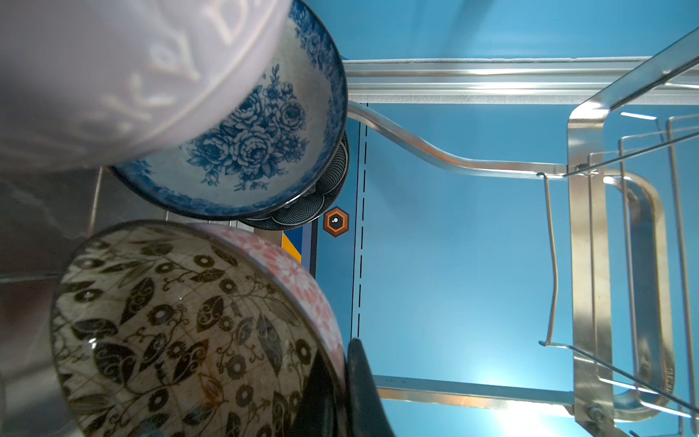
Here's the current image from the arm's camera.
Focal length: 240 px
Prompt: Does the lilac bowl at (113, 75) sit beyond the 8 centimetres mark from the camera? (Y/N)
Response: N.

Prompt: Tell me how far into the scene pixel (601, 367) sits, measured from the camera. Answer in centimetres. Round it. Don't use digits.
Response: Twenty centimetres.

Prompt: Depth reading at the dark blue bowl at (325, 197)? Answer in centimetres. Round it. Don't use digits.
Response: Twenty-one centimetres.

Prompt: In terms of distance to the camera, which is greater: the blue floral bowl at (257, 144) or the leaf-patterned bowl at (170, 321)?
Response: The blue floral bowl.

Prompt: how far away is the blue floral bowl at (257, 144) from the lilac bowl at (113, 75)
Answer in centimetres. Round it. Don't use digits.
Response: Thirteen centimetres.

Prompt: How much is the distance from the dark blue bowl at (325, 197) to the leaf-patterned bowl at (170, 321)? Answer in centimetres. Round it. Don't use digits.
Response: Thirteen centimetres.

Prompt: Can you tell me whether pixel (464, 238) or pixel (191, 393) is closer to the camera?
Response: Pixel (191, 393).

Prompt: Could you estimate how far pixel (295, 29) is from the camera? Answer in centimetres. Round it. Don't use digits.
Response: Thirteen centimetres.

